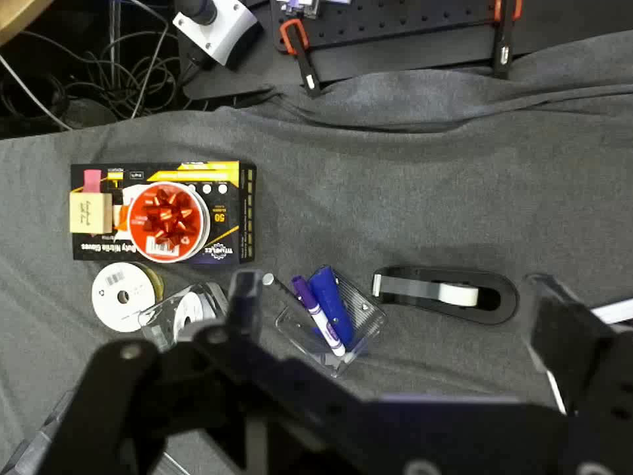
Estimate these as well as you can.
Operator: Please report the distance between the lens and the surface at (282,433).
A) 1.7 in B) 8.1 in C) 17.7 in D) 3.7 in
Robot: D) 3.7 in
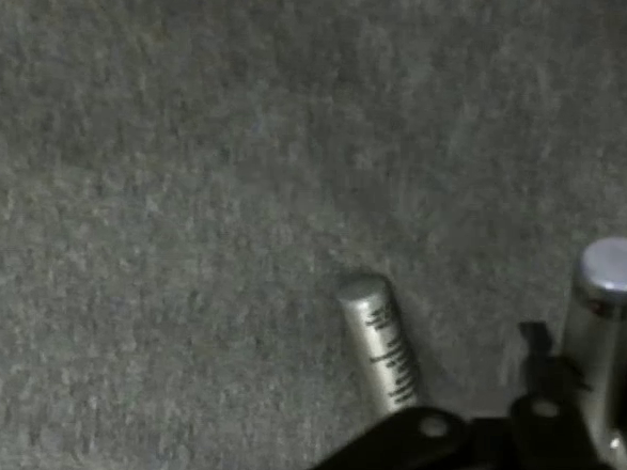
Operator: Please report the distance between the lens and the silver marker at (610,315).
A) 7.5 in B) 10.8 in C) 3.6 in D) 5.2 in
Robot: D) 5.2 in
